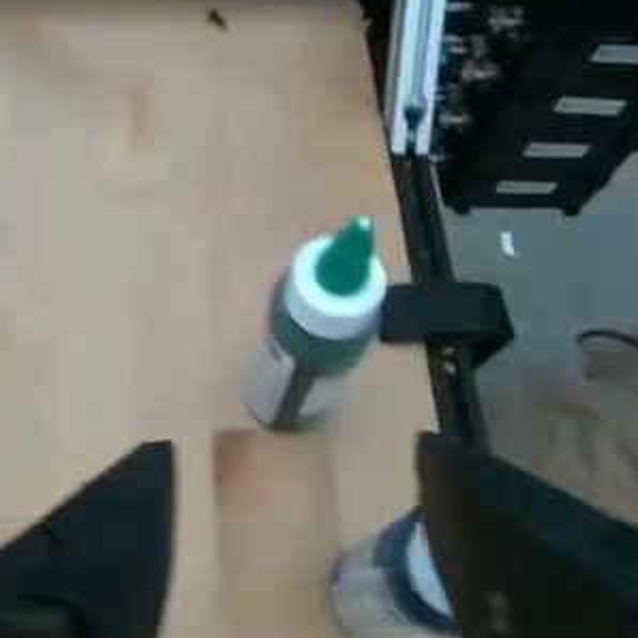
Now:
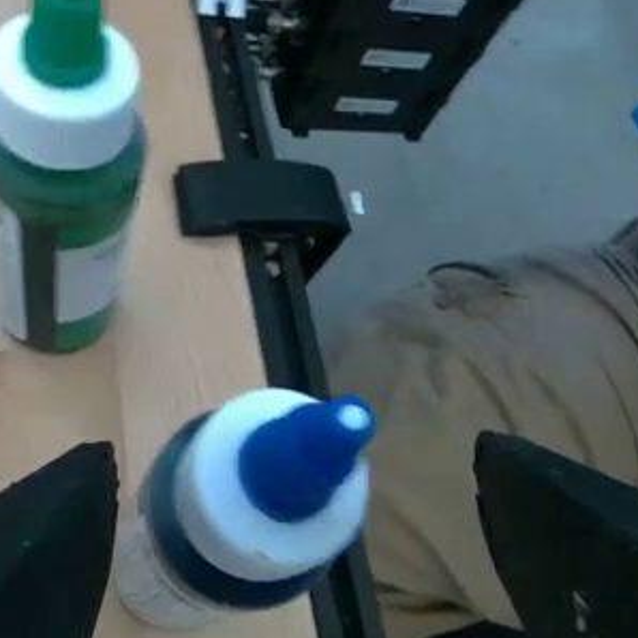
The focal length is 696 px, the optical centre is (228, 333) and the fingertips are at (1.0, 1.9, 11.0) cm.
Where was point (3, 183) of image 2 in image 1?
[288, 340]
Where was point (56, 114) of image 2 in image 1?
[334, 313]
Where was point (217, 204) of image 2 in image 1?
[407, 318]
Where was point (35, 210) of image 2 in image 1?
[306, 358]
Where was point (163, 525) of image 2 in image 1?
[396, 572]
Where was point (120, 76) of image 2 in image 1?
[375, 286]
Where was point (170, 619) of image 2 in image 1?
out of view
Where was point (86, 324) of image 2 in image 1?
[316, 415]
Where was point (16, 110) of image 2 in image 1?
[306, 305]
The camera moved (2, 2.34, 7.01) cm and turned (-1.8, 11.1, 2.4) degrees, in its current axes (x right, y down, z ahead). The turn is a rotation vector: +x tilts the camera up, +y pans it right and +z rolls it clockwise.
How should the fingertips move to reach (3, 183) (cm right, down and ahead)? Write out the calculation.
Same point in image 1: (288, 340)
Lens distortion: small
Without the rotation = (288, 340) rotated by (1.8, -11.1, -2.4) degrees = (153, 318)
Parallax in x = 153 - 3 = 150 px
Pixels from centre = 153 - 228 = -75 px
Depth = (focal length * move right - pixels from centre * move ahead) / parallax = (696 * 2 - (-75) * 7.01) / 150 = (1392 - (-525.75)) / 150 = 1917.75 / 150 = 12.8 cm
Right of the camera = (x - centre x) * depth / focal length = (3 - 228) * 12.8 / 696 = -4.1 cm
Down from the camera = (y - centre y) * depth / focal length = (183 - 333) * 12.8 / 696 = -2.8 cm
From the fingertips = (right, down, depth) - fingertips = (-4.1, -2.8, 12.8) - (1.0, 1.9, 11.0) = (-5.1, -4.7, 1.8) cm
Between the fingers? no
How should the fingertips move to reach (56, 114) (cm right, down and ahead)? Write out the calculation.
Same point in image 1: (334, 313)
Lens distortion: small
Without the rotation = (334, 313) rotated by (1.8, -11.1, -2.4) degrees = (197, 290)
Parallax in y = 290 - 114 = 176 px
Pixels from centre = 290 - 333 = -43 px
Depth = (focal length * move down - pixels from centre * move ahead) / parallax = (696 * 2.34 - (-43) * 7.01) / 176 = (1628.64 - (-301.43)) / 176 = 1930.07 / 176 = 11.0 cm
Right of the camera = (x - centre x) * depth / focal length = (56 - 228) * 11.0 / 696 = -2.7 cm
Down from the camera = (y - centre y) * depth / focal length = (114 - 333) * 11.0 / 696 = -3.5 cm
From the fingertips = (right, down, depth) - fingertips = (-2.7, -3.5, 11.0) - (1.0, 1.9, 11.0) = (-3.7, -5.4, 0.0) cm
Between the fingers? no
